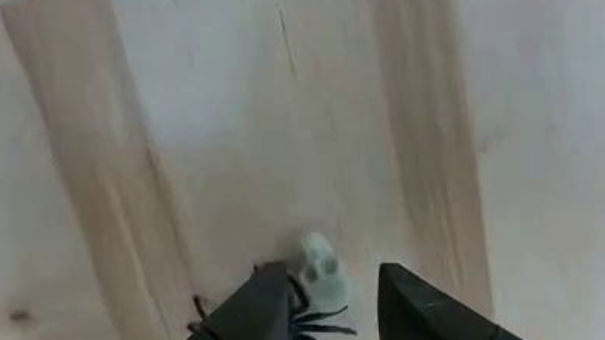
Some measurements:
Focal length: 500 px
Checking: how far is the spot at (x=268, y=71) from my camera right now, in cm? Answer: The camera is 11.7 centimetres from the spot at (x=268, y=71).
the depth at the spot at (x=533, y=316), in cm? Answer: I'd say 13.2 centimetres.
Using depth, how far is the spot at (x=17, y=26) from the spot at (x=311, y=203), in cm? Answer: Approximately 7.8 centimetres.
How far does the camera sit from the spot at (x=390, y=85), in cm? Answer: I'd estimate 11.9 centimetres.
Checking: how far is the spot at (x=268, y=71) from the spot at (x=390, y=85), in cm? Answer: About 2.9 centimetres, straight-line.
